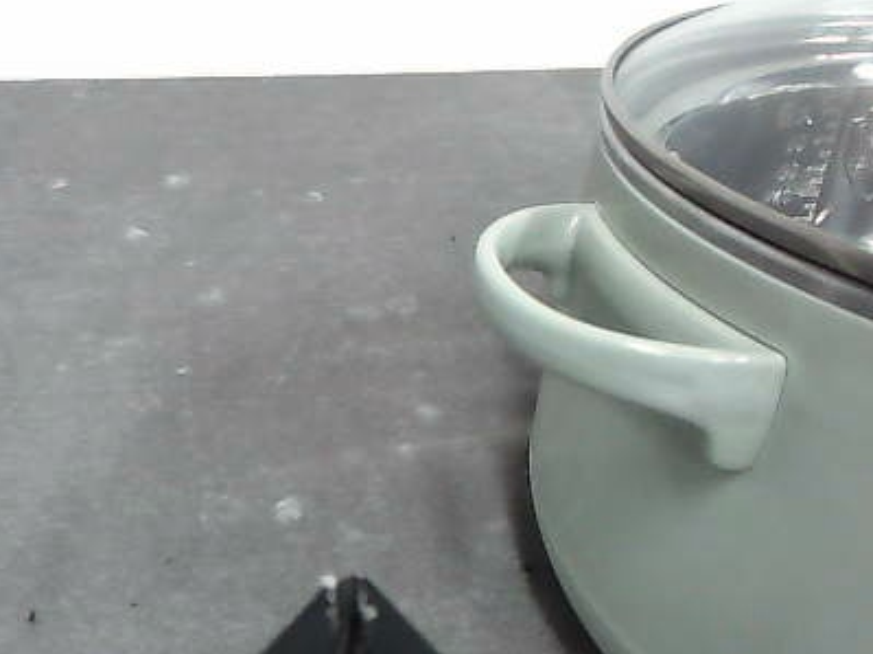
Question: Were the lid moved across to the gripper's other side, would it appear right of the gripper in the image?
Answer: no

Question: Does a rightward nudge carry the lid toward the centre or away from the centre of the image?
Answer: away from the centre

